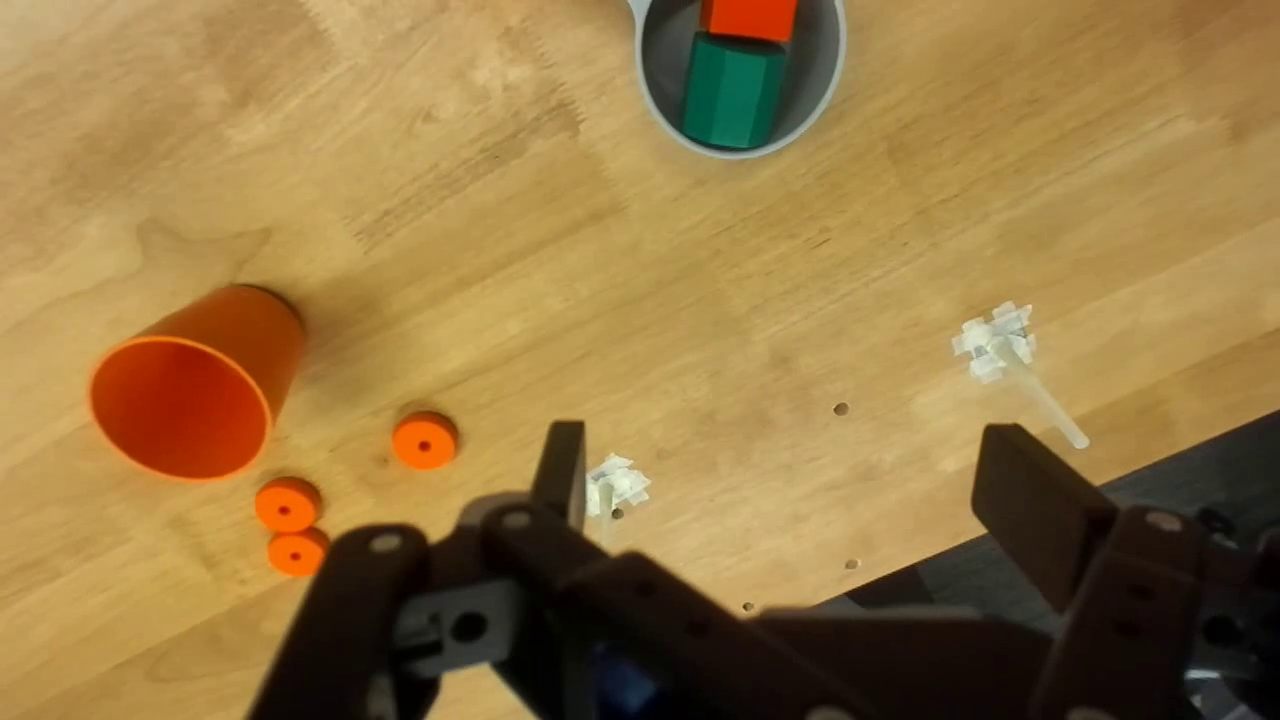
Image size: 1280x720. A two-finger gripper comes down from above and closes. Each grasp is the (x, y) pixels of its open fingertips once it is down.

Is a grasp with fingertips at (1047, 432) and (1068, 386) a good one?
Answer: Yes

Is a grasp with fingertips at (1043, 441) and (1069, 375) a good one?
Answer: Yes

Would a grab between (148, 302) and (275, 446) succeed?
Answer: Yes

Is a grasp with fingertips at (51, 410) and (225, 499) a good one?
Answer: No

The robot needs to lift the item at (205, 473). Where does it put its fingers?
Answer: [[115, 323], [288, 436]]

